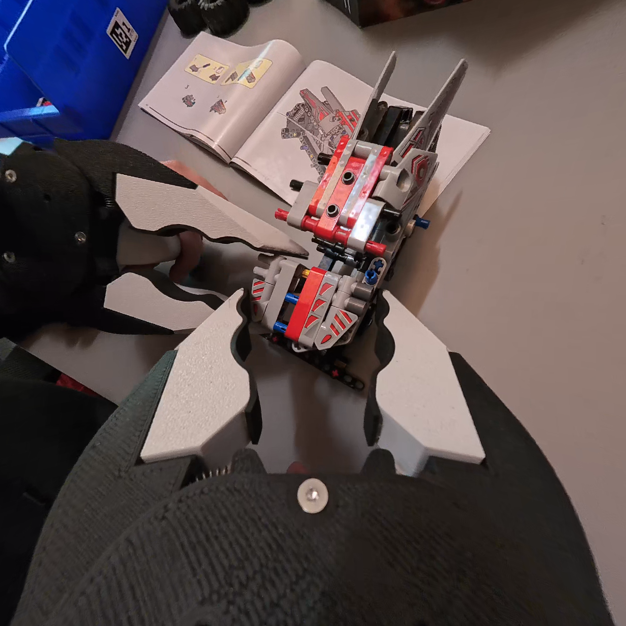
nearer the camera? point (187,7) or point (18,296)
point (18,296)
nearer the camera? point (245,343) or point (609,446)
point (245,343)
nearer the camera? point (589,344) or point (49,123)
point (589,344)
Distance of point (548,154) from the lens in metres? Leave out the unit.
0.182
